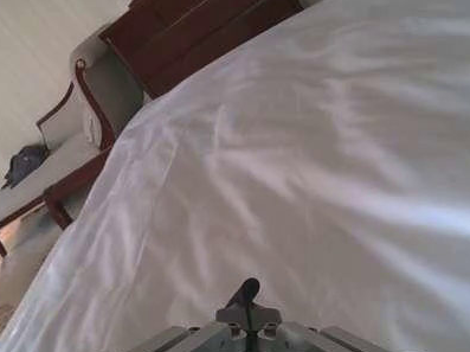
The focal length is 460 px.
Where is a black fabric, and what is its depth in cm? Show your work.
Position in the image: (32, 155)
Endpoints: (5, 178), (43, 146)
Size in pixels = √((43 − 5)² + (178 − 146)²) = 50 px
True size ≈ 42.7 cm
Depth = focal length × true size ÷ size in pixels = 460 × 42.7 ÷ 50 = 392.8 cm
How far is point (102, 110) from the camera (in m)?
2.99
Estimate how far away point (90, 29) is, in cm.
340.7
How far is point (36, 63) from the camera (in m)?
3.61
